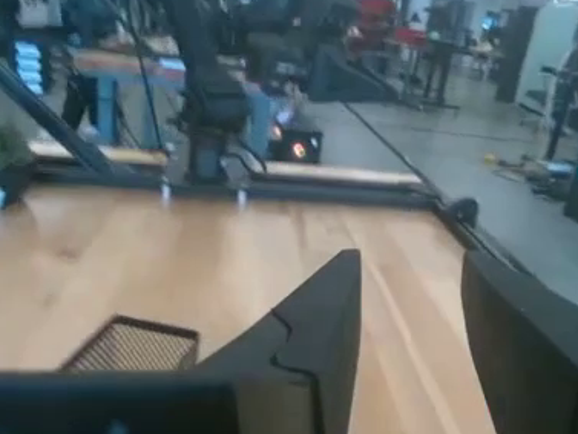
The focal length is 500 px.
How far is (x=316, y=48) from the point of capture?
1.724 feet

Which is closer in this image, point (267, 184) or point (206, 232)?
point (206, 232)

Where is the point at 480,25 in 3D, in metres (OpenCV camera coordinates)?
(1.740, -1.748, 4.267)

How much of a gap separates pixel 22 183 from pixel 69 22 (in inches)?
65.07

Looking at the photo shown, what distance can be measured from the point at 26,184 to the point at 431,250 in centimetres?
53.0

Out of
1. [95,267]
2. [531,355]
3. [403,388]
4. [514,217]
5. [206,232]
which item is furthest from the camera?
[514,217]

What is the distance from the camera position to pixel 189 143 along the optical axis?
2.503 ft

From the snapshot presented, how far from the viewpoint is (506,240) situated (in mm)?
2859

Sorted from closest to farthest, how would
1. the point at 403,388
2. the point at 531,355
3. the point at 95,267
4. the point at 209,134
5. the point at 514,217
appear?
the point at 531,355
the point at 403,388
the point at 95,267
the point at 209,134
the point at 514,217

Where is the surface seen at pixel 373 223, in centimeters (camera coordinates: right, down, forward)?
(12.8, 0.9, 73.7)

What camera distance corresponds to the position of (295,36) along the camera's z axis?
545 millimetres

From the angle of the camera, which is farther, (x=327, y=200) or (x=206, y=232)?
(x=327, y=200)

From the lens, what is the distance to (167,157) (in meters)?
0.882

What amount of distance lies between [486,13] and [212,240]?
14.607 ft

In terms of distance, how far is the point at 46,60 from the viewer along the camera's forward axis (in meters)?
1.901

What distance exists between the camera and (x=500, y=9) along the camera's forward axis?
13.696 feet

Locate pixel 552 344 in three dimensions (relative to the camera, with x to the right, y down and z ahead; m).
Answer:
(0.037, 0.018, 0.065)

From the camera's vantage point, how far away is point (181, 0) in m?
0.687

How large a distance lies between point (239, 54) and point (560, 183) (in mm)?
3843

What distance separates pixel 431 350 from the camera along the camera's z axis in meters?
0.462

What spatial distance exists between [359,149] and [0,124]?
3062 millimetres

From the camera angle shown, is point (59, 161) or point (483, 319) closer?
point (483, 319)

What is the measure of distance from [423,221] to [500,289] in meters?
0.703
